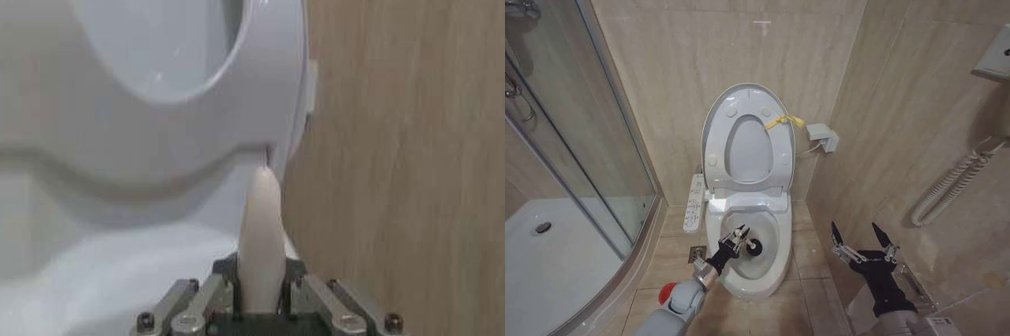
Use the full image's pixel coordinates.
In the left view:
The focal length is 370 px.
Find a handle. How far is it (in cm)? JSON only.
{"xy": [260, 220], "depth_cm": 17.1}
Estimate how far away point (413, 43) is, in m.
0.656
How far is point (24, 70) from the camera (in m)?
0.276
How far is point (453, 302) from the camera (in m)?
0.598
